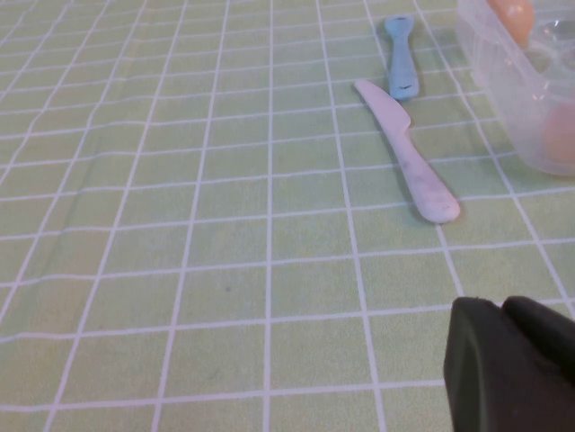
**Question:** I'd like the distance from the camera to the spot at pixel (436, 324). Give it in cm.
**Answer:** 25 centimetres.

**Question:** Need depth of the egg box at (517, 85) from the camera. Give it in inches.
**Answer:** 12 inches.

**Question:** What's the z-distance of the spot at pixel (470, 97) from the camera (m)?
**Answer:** 0.38 metres.

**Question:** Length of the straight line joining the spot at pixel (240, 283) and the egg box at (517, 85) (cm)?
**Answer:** 19 centimetres.

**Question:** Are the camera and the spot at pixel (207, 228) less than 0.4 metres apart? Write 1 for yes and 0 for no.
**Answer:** 1

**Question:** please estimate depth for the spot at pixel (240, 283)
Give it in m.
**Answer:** 0.28 metres.

